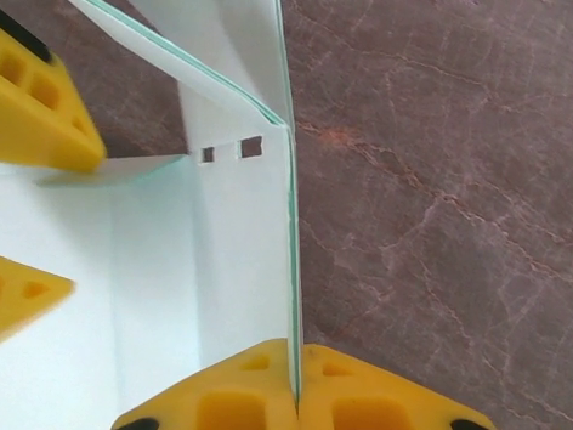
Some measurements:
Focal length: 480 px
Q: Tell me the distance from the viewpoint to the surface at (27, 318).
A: 13.1 centimeters
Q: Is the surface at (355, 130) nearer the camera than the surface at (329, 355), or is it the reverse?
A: the surface at (329, 355)
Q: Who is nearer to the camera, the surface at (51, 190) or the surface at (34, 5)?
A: the surface at (51, 190)
